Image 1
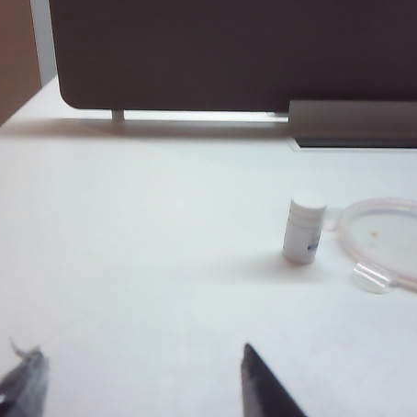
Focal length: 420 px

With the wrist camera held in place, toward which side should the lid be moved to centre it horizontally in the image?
left
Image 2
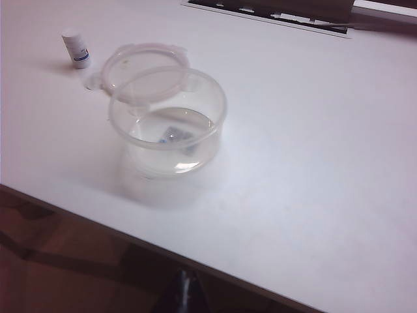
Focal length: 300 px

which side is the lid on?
left
